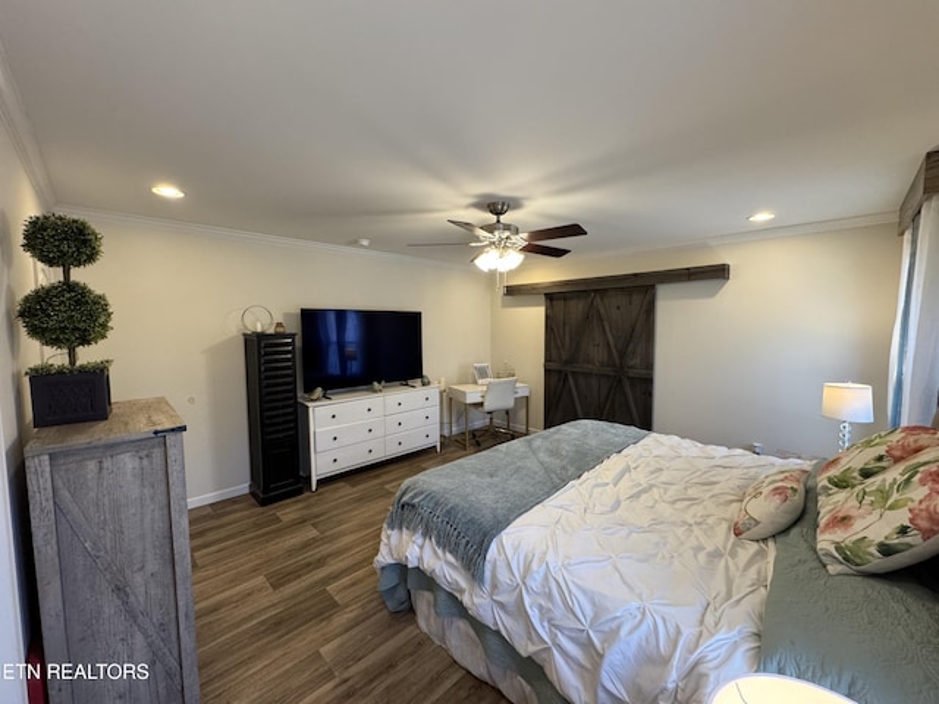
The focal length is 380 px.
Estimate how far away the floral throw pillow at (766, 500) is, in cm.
153.7
